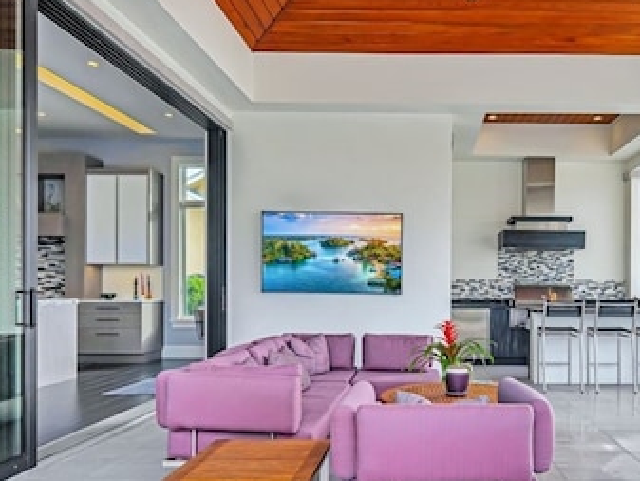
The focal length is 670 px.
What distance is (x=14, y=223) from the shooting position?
4.26m

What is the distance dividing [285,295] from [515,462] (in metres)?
5.38

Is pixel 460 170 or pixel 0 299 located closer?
pixel 0 299

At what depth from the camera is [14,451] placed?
13.8 ft

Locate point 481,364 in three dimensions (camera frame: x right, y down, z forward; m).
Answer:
(2.32, 1.78, 9.35)

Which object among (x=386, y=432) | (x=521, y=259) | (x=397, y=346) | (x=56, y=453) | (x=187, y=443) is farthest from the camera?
(x=521, y=259)

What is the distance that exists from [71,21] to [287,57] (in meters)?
2.70

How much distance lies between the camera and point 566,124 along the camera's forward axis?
9667 millimetres

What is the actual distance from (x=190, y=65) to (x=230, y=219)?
198cm

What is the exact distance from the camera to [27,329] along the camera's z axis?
13.9 feet

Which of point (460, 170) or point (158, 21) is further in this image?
point (460, 170)

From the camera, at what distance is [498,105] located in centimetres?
697

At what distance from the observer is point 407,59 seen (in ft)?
23.1

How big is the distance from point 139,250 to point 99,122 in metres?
1.81

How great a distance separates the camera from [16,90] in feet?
14.2

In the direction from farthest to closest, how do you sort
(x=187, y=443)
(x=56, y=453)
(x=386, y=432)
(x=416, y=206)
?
(x=416, y=206), (x=56, y=453), (x=187, y=443), (x=386, y=432)

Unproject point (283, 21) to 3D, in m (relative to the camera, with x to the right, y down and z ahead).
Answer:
(-0.32, -2.14, 6.97)

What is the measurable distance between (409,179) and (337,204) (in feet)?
2.80

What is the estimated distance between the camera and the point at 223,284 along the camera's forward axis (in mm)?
7788

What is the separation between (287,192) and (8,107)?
3744 millimetres

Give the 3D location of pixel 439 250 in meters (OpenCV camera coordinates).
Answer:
(1.35, 0.11, 7.43)

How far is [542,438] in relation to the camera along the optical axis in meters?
2.56

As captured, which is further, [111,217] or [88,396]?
[111,217]
